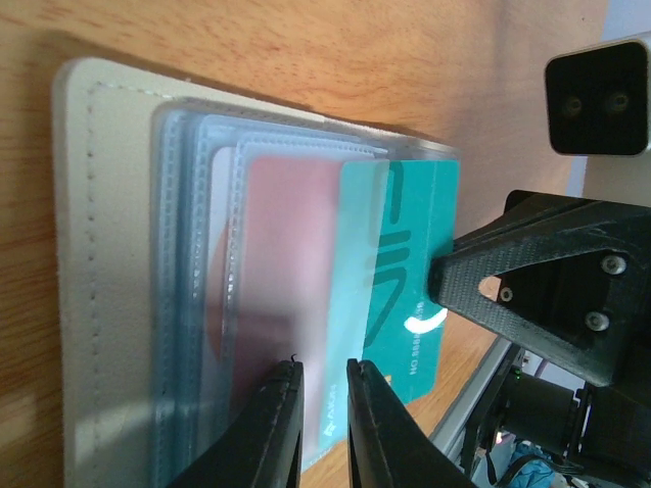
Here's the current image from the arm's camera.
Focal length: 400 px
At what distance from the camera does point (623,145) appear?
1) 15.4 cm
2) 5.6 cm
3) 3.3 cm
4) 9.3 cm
1)
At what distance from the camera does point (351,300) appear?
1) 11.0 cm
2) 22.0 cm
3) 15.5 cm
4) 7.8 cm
1)
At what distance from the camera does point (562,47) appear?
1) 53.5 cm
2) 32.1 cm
2)
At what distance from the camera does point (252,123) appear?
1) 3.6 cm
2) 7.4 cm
2)
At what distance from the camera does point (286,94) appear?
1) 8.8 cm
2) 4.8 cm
1)
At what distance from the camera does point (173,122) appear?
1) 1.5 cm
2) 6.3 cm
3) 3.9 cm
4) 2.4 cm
2)
